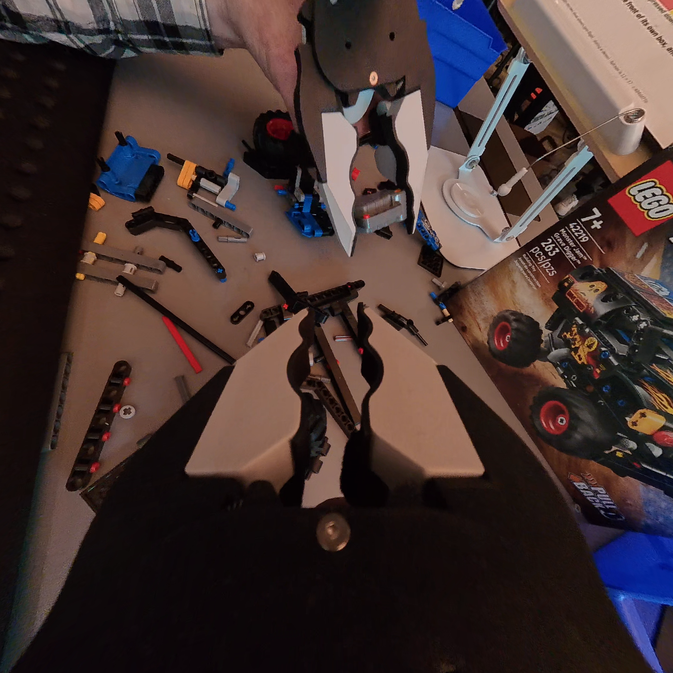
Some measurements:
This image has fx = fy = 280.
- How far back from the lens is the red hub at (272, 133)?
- The camera is 11.0 in from the red hub at (272, 133).
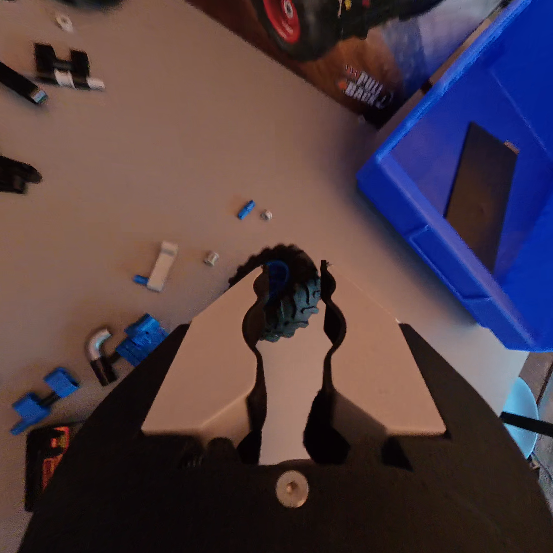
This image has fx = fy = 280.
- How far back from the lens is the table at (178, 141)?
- The camera is 8.2 in from the table at (178, 141).
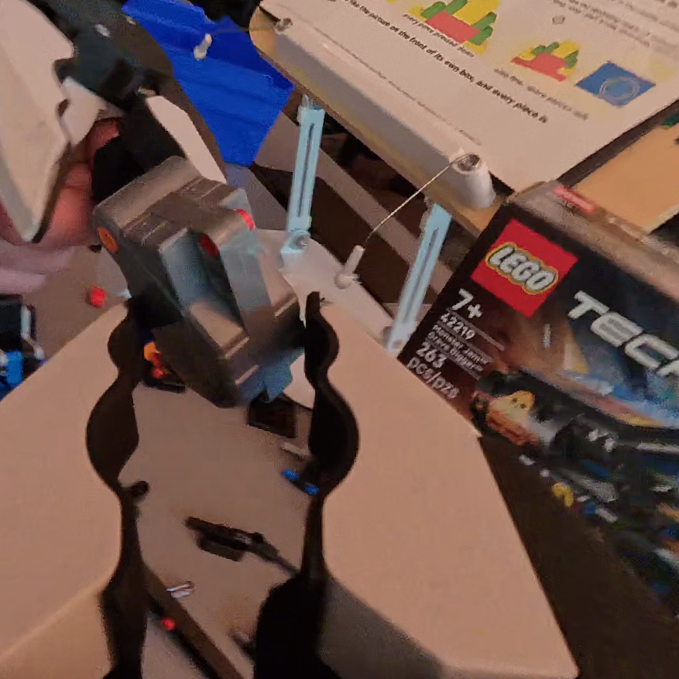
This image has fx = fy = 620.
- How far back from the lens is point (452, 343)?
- The camera is 11.6 in from point (452, 343).
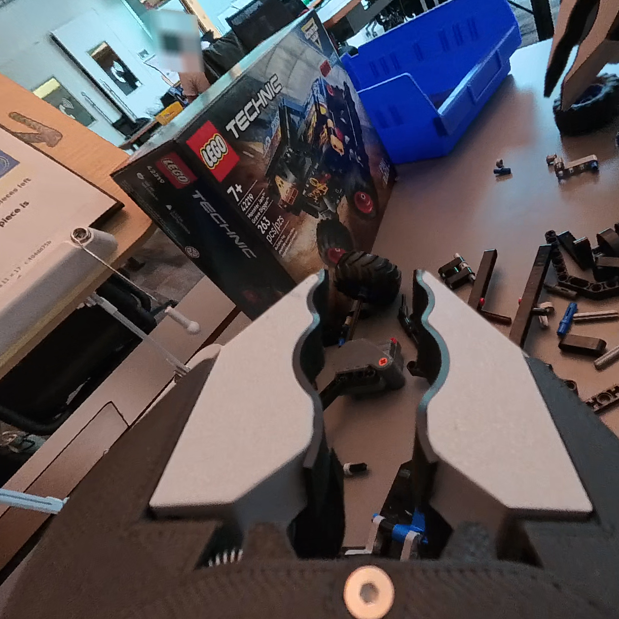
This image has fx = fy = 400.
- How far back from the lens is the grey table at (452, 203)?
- The camera is 14.9 in from the grey table at (452, 203).
